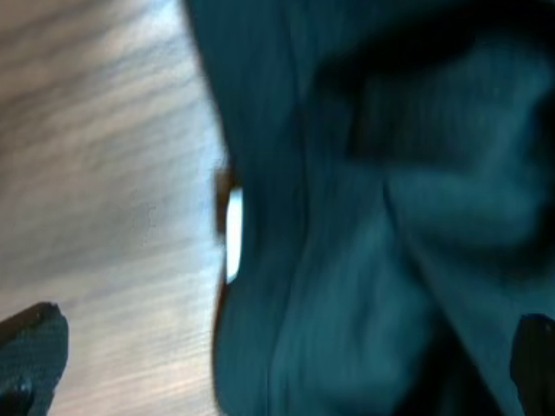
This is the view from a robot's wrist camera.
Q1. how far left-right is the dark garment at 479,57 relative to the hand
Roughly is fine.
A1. 4 centimetres right

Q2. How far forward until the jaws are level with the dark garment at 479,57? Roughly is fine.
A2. 4 centimetres

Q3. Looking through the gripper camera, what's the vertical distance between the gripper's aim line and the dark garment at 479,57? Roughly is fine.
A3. 5 centimetres up

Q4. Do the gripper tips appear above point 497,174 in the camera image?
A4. no

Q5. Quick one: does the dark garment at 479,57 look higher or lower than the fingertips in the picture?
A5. higher

